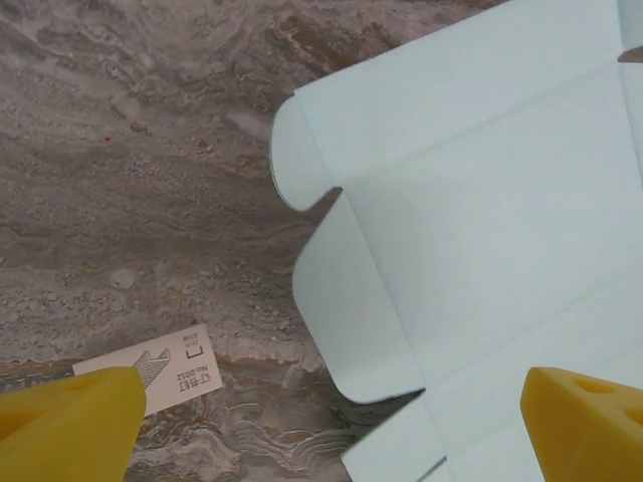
depth reading for the tag at pixel (166, 368) ... 6.8 inches
camera depth of the spot at (436, 254) ... 6.6 inches
the spot at (36, 83) depth from viewpoint ... 7.9 inches
extra camera distance the spot at (262, 128) compared to the spot at (437, 208) ... 3.0 inches
depth of the spot at (266, 52) ... 10.2 inches
the spot at (44, 245) camera range ... 7.2 inches
the spot at (525, 404) distance to camera ... 3.6 inches
spatial distance the spot at (437, 208) to the tag at pixel (166, 368) ... 5.3 inches
